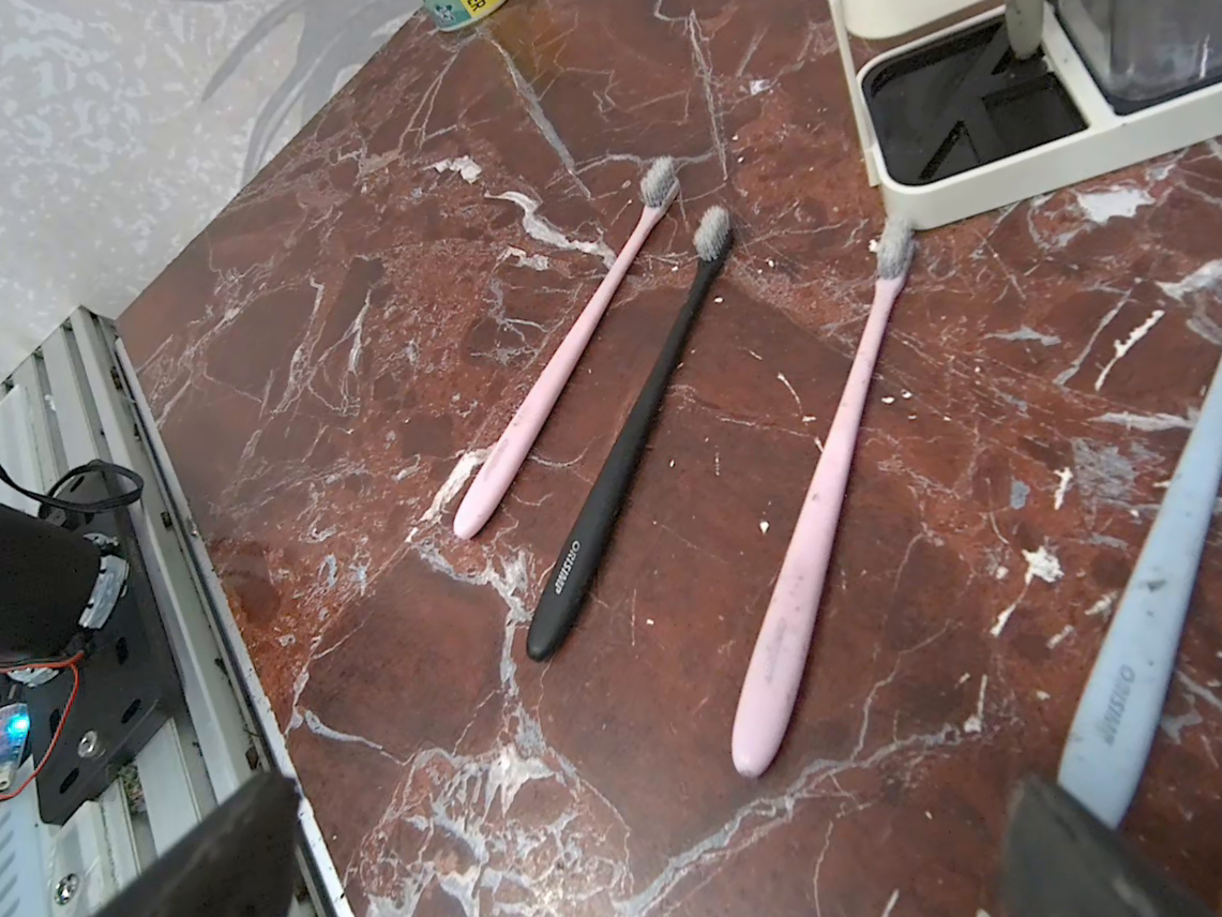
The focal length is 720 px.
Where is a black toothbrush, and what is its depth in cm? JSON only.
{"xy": [586, 541], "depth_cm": 26.3}
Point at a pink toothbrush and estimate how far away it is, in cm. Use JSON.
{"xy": [793, 609], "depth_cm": 21.9}
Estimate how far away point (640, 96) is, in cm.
40.0
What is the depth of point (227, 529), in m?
0.368
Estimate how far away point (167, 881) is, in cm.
7.4
